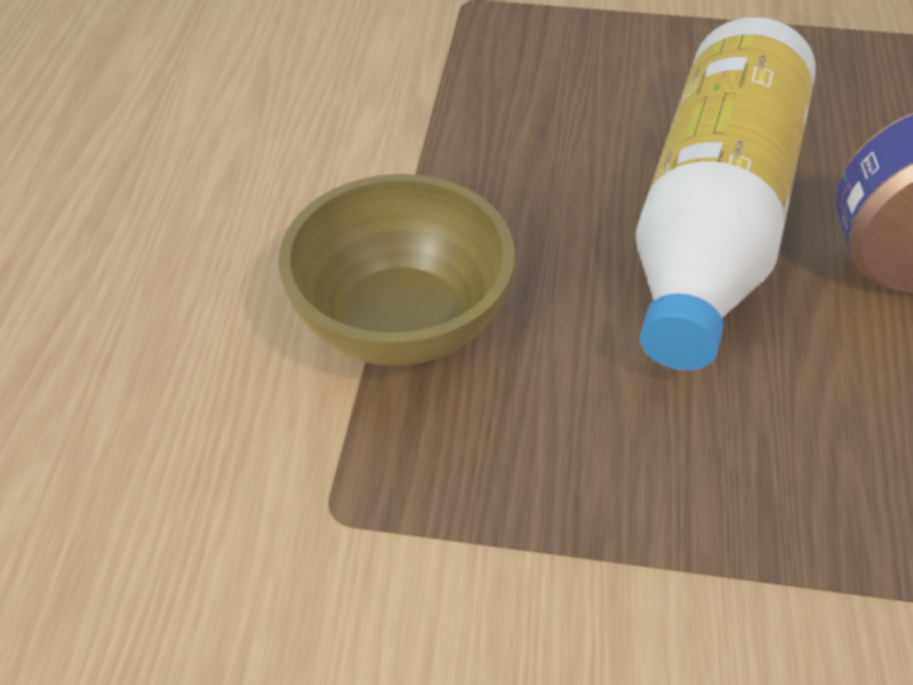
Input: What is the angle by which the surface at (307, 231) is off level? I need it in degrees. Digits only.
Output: 82
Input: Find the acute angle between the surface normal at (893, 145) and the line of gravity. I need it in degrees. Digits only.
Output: 47
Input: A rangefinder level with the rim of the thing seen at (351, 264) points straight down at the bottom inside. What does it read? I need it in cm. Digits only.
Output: 3.5
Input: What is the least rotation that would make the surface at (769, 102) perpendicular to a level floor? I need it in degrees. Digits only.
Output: 70
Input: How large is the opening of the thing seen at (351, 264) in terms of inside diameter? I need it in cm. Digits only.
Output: 8.6
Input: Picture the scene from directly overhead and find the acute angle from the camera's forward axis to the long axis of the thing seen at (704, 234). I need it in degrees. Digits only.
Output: 20
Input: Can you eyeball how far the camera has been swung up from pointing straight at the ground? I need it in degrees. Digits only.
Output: 40
